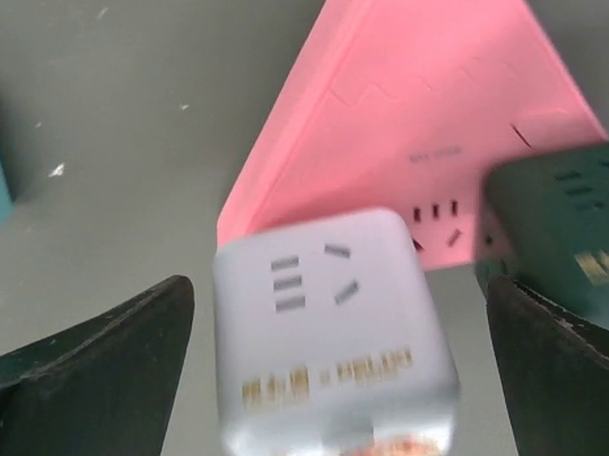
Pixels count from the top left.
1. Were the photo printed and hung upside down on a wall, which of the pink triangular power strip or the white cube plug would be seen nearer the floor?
The pink triangular power strip.
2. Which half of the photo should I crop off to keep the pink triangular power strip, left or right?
Left.
